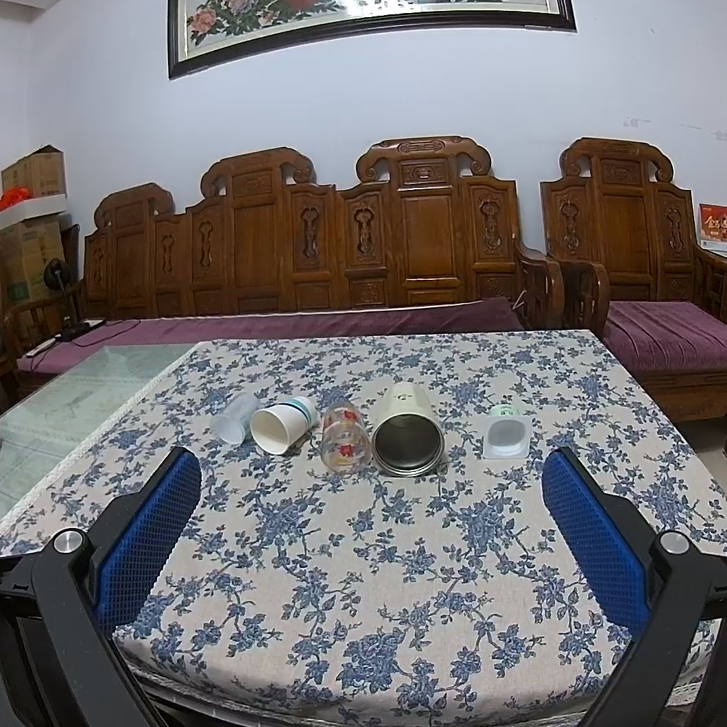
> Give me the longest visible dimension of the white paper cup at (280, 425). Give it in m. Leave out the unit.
0.105
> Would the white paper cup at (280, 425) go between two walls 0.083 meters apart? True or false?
true
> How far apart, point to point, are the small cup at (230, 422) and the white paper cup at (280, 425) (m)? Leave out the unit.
0.093
